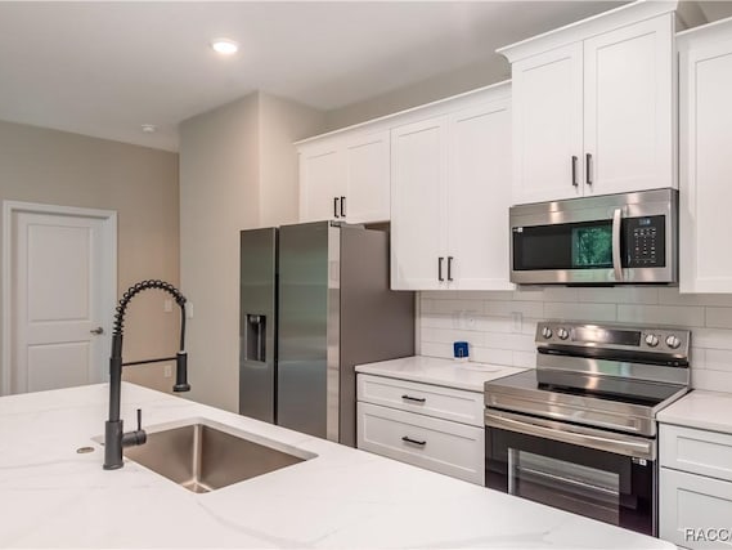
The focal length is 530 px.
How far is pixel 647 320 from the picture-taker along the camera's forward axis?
2.38 metres

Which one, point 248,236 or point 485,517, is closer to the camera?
point 485,517

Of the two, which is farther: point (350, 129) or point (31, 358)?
point (31, 358)

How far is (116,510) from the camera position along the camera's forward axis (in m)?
1.11

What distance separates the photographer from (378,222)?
3.22m

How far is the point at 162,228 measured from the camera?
520 cm

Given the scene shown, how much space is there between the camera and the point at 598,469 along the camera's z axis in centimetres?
198

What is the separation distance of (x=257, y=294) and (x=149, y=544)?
2.25m

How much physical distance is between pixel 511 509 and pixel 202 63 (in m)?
2.91

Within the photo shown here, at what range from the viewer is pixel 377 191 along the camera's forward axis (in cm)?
320

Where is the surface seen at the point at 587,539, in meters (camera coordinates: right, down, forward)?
(0.41, 0.49, 0.97)

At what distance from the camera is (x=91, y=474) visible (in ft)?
4.33

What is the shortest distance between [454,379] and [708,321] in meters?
1.11

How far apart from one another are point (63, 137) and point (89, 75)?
4.94ft

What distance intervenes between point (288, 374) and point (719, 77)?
2405 millimetres

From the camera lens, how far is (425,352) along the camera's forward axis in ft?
10.8

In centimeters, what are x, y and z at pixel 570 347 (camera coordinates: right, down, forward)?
(100, 35, 257)

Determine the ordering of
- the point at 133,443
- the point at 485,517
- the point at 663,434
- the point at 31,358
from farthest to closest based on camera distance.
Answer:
the point at 31,358
the point at 663,434
the point at 133,443
the point at 485,517

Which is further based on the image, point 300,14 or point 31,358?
point 31,358

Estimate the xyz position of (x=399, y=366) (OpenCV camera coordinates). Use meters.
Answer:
(0.18, 0.50, 2.91)

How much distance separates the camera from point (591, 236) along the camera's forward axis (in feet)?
7.28

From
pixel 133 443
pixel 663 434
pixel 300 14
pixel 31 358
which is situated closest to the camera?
pixel 133 443

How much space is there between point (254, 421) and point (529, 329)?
1.62 metres
